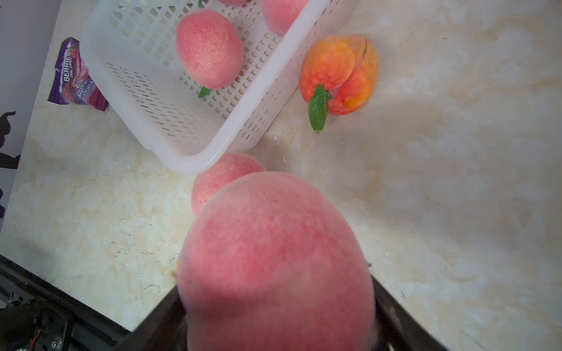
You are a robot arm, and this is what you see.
**Question:** Verify: the surface at (259,251) has smaller depth from the camera than the orange peach at (337,73).
**Answer:** yep

**Question:** Please determine whether the held pink peach at (273,258) is closer to the camera than the basket at (212,158).
**Answer:** yep

**Question:** Would the surface at (336,151) be more than 10 centimeters from the camera in this shot?
**Answer:** yep

